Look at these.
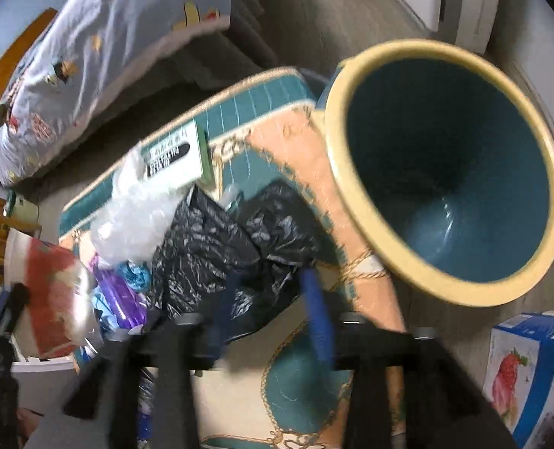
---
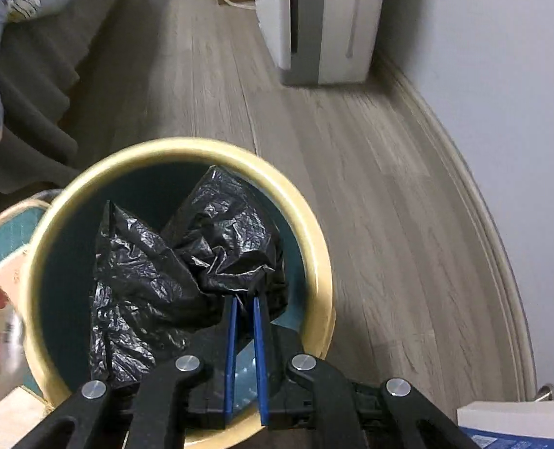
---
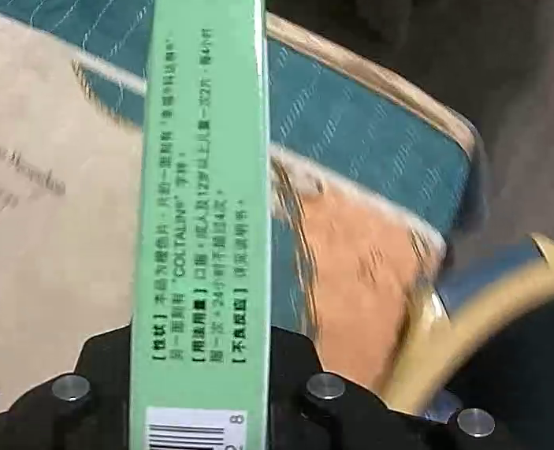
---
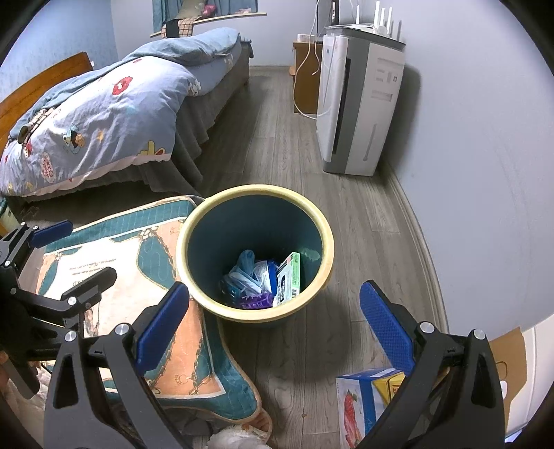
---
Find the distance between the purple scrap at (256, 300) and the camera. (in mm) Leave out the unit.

458

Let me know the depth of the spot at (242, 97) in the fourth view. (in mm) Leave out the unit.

1506

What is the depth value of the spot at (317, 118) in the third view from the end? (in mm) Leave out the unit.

637

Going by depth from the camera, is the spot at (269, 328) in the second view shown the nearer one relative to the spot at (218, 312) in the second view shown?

Yes.

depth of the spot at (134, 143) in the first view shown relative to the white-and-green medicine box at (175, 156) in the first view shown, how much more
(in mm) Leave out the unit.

430

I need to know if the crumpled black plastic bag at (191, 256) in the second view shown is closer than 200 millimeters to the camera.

Yes.

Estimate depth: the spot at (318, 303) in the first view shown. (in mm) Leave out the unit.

92

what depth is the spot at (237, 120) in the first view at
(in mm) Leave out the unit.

231

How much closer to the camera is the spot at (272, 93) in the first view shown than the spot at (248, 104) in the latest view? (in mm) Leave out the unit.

1156

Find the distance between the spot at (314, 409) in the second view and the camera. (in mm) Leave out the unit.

63

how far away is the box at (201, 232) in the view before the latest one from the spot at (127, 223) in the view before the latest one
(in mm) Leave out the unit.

148

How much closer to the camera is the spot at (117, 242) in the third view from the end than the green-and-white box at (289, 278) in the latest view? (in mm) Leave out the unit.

277

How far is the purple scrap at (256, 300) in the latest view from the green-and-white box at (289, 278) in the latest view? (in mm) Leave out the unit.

98

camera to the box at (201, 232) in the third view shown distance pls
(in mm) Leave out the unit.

71

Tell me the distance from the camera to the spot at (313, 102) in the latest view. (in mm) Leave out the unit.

1176

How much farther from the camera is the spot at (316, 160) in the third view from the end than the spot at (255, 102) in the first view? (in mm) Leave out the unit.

354

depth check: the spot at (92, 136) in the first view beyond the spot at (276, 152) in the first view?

Yes.

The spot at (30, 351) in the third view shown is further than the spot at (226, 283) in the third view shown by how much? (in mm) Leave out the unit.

119

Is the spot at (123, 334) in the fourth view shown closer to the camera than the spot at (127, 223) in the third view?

Yes.

